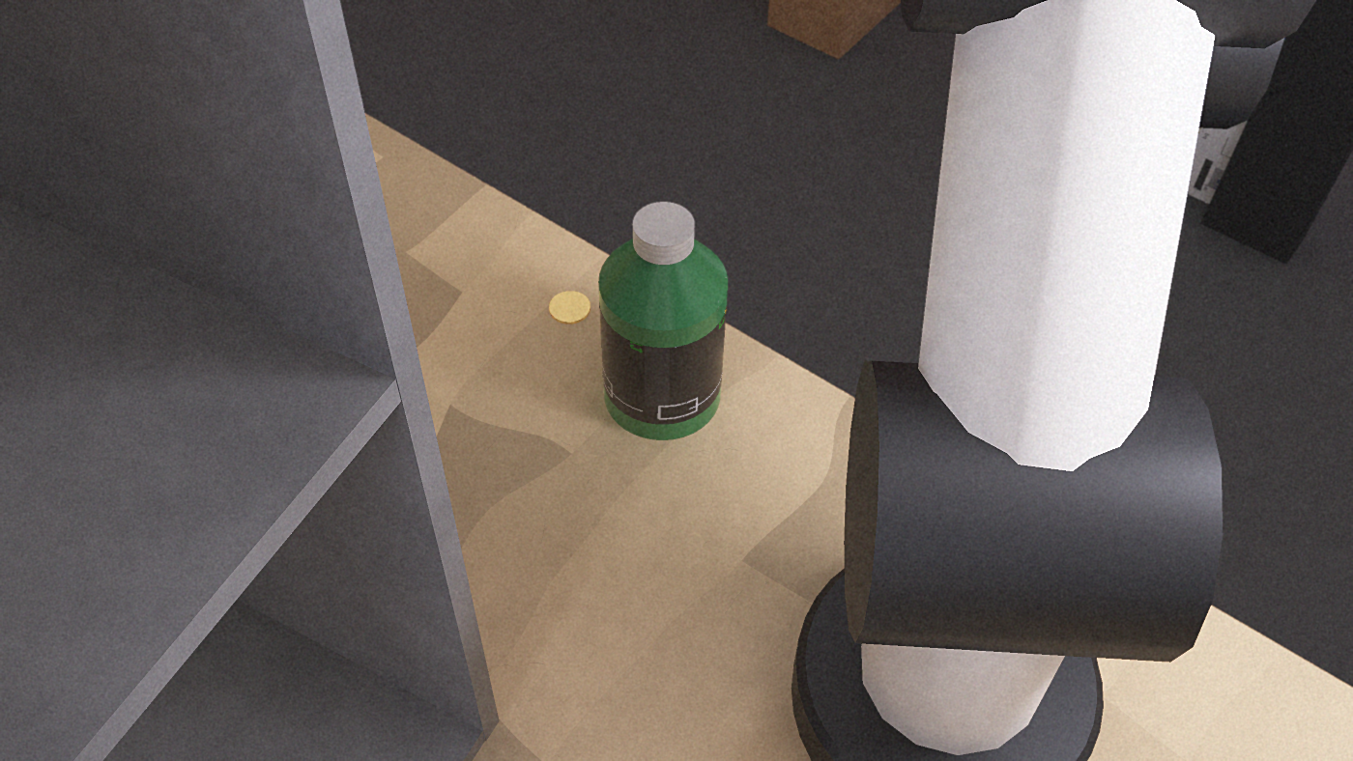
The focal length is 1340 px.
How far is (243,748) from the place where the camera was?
2.010ft

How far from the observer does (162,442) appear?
39.5 cm

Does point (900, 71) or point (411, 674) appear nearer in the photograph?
point (411, 674)

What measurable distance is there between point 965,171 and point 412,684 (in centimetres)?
35.1

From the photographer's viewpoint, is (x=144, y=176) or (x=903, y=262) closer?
(x=144, y=176)

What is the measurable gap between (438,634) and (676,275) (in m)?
0.210

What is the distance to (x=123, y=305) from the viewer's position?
42.7cm

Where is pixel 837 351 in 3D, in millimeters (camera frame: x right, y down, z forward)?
(198, -36, 1646)

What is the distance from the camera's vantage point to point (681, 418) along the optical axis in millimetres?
723

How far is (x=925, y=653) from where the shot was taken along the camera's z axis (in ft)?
1.763

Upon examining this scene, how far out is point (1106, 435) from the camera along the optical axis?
457mm

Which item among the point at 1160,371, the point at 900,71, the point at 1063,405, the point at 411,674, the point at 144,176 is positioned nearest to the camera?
the point at 144,176

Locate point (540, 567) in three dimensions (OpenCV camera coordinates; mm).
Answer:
(-70, 96, 686)

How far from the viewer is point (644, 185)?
5.968 feet

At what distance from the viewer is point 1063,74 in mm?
413

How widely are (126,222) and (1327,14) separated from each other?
1446 mm

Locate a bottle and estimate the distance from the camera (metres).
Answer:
(662, 326), 0.661 metres

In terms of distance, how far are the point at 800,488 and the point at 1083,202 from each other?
320 mm
